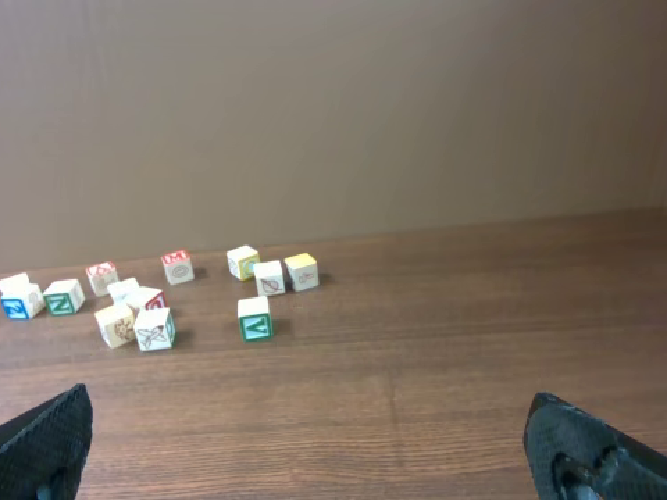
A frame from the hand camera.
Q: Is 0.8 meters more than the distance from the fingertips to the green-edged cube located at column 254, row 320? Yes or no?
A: Yes.
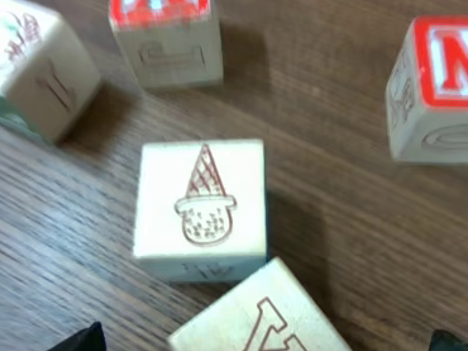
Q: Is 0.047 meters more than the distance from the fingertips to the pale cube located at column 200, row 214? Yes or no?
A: Yes.
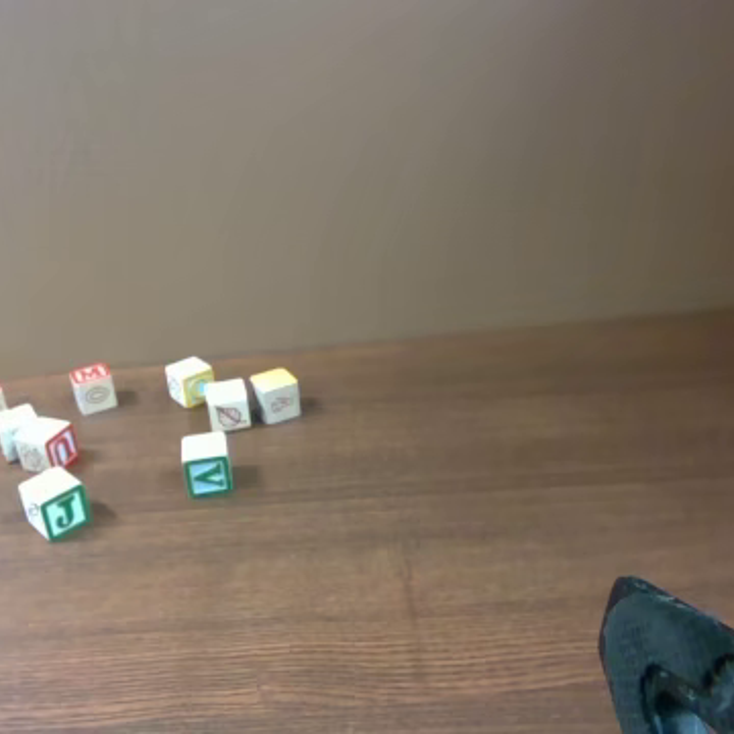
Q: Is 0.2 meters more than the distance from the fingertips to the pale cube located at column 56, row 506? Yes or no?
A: No.
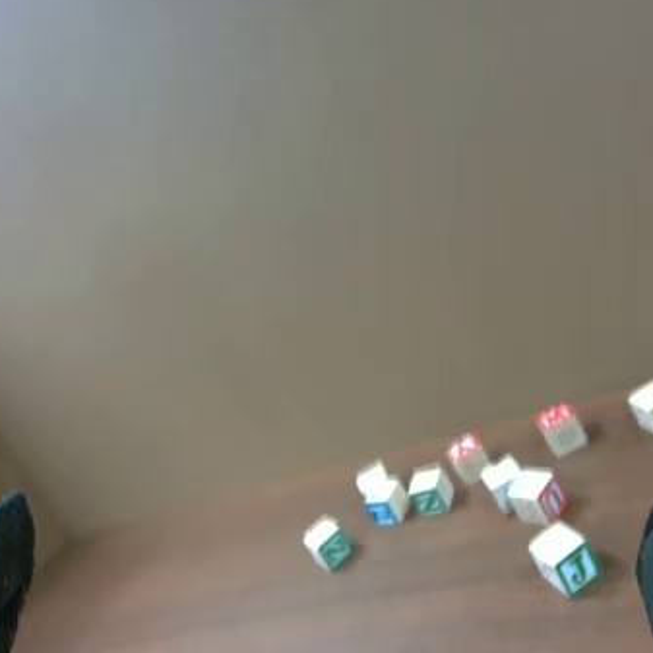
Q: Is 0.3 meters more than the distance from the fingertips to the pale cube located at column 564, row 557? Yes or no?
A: No.
